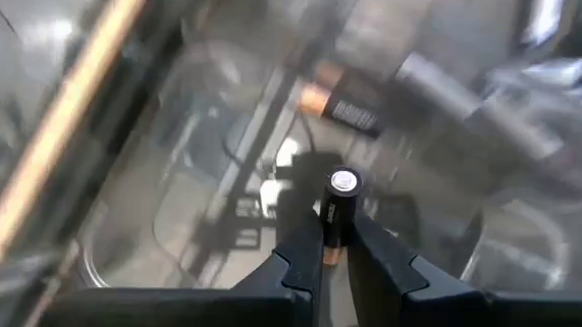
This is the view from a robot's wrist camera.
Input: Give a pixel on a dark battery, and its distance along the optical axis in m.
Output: 338,206, 0.09 meters
